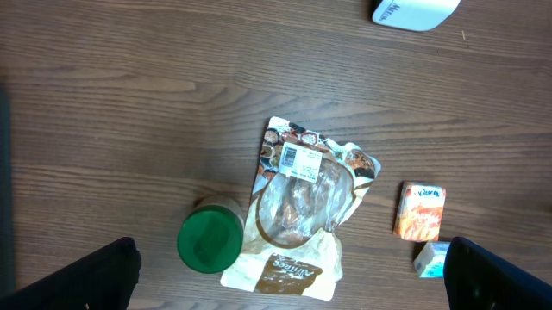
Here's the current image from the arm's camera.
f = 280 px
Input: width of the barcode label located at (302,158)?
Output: It measures about 4.8 centimetres.
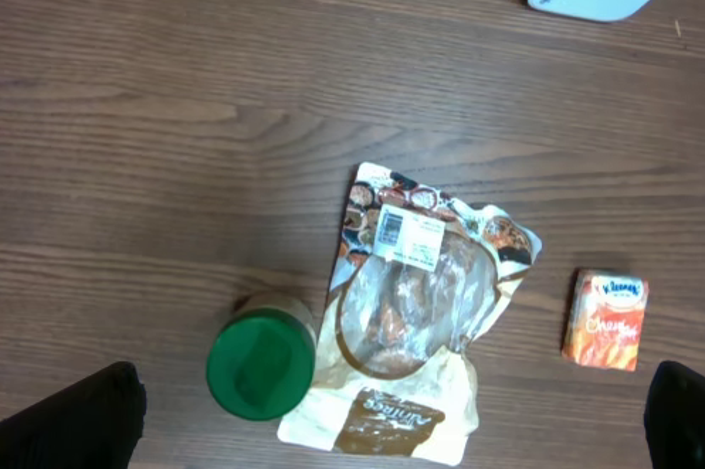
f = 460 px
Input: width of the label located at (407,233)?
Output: It measures about 4.9 centimetres.
